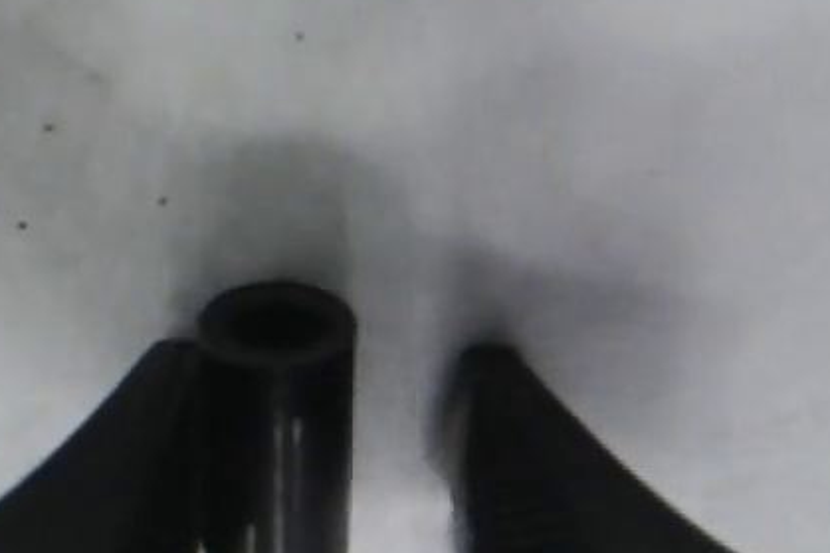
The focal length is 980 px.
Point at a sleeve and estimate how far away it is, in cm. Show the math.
Location: (276, 472)
Edge pixels: (199, 447), (351, 447)
Size in pixels = 351 − 199 = 152 px
True size ≈ 1.5 cm
Distance = focal length × true size / size in pixels = 980 × 1.5 / 152 = 9.7 cm
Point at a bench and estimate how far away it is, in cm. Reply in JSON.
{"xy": [581, 16], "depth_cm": 9.2}
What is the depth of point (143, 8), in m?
0.094
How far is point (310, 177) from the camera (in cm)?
10.0
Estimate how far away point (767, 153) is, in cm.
9.5
